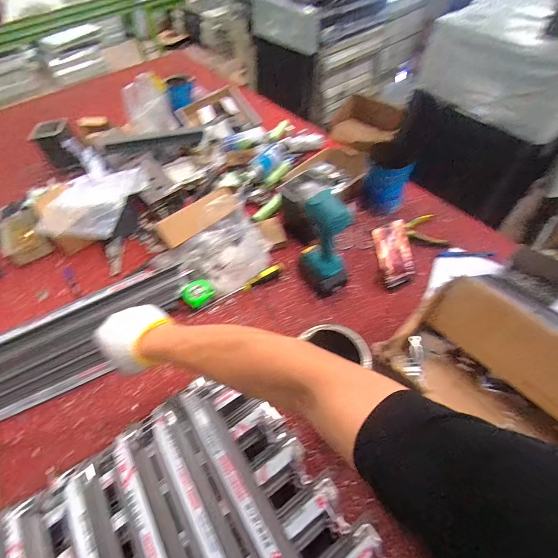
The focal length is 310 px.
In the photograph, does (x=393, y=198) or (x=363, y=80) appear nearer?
(x=393, y=198)

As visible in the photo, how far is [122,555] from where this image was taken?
403 mm

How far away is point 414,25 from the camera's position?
1287 mm

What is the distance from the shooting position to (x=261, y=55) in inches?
66.69

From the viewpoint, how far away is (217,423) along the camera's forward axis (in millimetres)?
478

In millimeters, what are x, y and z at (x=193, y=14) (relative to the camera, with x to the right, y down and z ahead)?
(-601, -1866, 2179)

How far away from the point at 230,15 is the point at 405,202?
2.102 metres

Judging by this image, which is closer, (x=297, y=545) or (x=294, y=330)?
(x=297, y=545)

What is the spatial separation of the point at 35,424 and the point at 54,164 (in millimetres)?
833

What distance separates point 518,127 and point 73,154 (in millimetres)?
1187

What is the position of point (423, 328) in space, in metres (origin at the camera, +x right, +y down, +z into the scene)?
(0.269, 0.093, 0.574)

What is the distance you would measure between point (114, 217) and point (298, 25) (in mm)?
1377

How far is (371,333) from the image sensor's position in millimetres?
641

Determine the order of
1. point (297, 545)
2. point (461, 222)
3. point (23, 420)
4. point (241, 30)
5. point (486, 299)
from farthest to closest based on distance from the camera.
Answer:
1. point (241, 30)
2. point (461, 222)
3. point (23, 420)
4. point (486, 299)
5. point (297, 545)

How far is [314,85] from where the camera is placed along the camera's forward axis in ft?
5.455

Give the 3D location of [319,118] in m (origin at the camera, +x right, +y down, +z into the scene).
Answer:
(0.228, -0.908, 1.745)

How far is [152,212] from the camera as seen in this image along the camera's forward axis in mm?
848

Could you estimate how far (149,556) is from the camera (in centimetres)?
38.2

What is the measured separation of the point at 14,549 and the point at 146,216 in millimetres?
700

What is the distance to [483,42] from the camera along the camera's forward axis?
29.21 inches

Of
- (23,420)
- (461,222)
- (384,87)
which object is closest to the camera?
(23,420)

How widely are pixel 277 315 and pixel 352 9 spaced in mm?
1490
